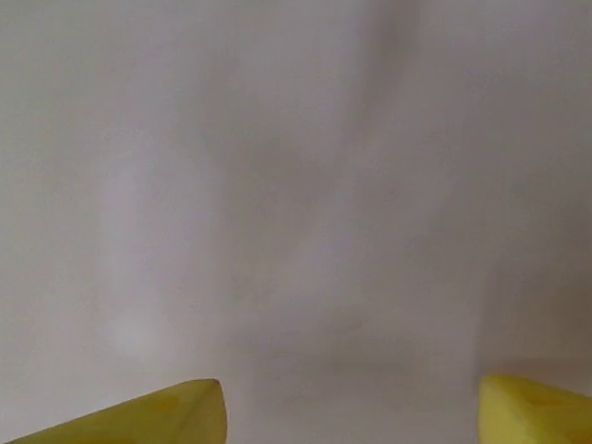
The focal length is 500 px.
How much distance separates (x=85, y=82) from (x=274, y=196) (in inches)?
1.79

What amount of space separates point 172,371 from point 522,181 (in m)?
0.089

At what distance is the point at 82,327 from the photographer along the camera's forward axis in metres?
0.122

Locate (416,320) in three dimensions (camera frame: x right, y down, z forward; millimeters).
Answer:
(26, 21, 108)

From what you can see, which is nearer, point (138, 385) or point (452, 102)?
point (452, 102)

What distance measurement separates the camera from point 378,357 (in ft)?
0.366

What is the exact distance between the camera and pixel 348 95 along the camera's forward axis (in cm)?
9.9

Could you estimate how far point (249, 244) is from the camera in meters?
0.110

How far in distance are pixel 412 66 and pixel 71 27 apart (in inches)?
2.73

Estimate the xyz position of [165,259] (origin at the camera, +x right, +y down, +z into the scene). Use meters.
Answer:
(-0.029, 0.008, 0.114)

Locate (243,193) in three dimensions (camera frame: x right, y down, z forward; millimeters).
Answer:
(-11, -6, 107)

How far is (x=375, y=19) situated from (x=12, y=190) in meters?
0.087

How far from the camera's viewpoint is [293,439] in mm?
121

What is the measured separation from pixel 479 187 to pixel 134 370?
3.52 inches

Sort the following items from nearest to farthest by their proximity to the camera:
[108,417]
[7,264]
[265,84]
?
[108,417], [265,84], [7,264]

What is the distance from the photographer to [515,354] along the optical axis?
0.348 ft

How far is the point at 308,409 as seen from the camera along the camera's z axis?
0.118 metres

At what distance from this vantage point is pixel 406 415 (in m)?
0.114

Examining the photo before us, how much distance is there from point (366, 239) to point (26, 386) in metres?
0.092

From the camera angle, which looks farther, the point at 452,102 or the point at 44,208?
the point at 44,208

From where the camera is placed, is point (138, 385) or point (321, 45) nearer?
point (321, 45)

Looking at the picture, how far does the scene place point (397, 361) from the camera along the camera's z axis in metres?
0.111

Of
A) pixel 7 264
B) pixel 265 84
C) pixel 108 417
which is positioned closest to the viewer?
pixel 108 417
